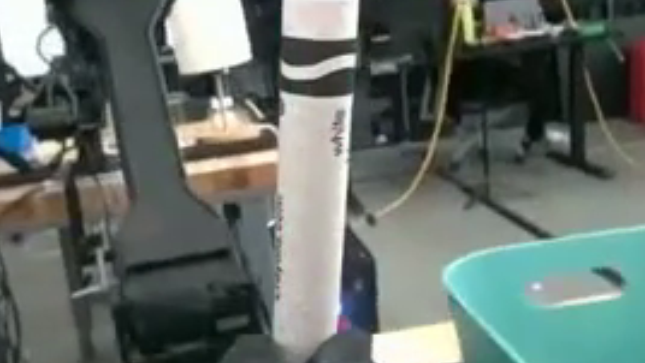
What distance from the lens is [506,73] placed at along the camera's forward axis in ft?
14.423

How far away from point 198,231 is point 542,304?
0.695 feet

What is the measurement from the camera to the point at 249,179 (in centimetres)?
144.5

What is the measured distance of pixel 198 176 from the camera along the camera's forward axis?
143.1 cm

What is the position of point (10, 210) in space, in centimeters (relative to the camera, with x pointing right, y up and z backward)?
(-58.0, -5.2, -139.8)

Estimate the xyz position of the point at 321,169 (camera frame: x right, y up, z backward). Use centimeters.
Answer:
(0.0, 0.1, -9.5)

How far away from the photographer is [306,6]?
91mm

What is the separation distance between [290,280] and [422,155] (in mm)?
4276

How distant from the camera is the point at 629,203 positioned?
368.8 cm

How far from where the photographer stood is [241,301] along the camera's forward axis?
0.444 meters

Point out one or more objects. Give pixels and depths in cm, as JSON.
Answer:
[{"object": "white crayon", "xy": [314, 155], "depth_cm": 9.5}]

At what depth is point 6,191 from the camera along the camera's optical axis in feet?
4.803

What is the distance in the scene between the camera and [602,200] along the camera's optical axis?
12.367ft
